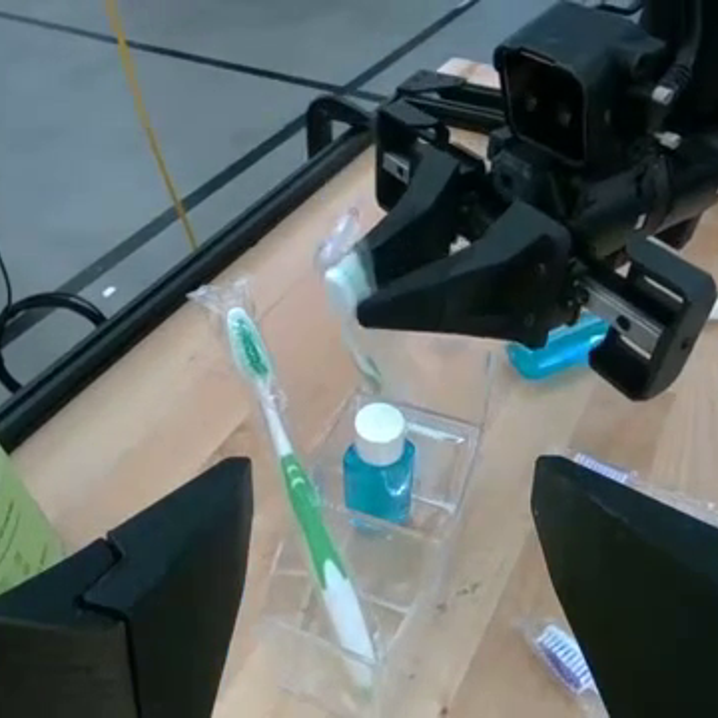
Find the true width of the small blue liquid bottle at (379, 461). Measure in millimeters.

35

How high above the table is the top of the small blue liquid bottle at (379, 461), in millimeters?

81

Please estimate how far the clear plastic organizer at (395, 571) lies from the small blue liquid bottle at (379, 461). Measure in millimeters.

68

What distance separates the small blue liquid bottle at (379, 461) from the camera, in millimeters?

316

